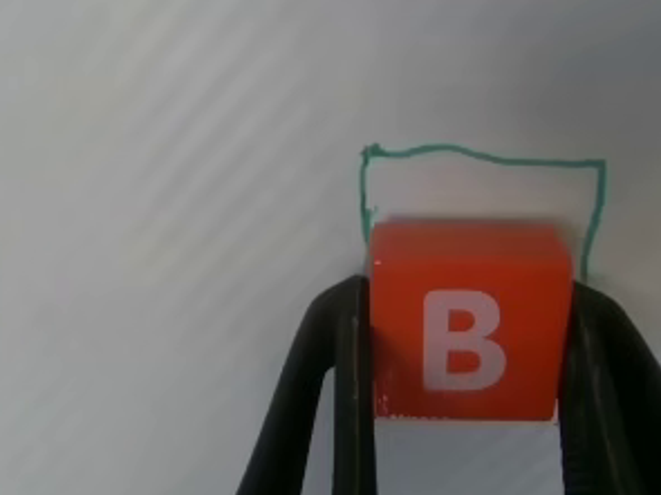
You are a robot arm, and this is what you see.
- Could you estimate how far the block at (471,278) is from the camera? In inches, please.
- about 4.2in
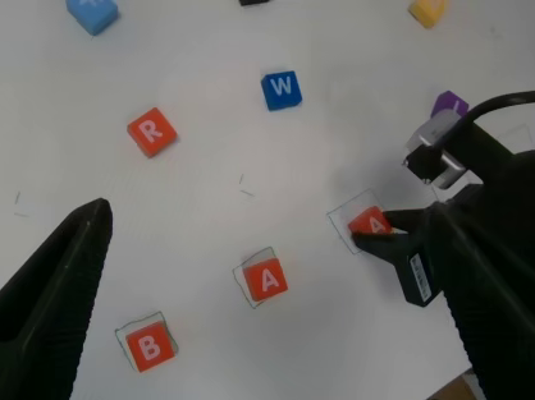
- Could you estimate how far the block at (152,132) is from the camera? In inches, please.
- about 13.4in
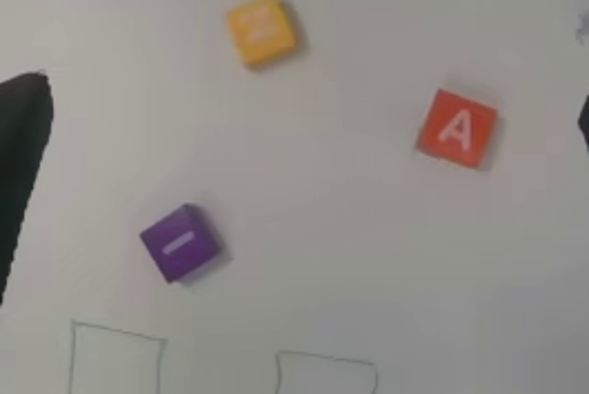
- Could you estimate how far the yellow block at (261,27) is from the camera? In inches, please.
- about 14.4in
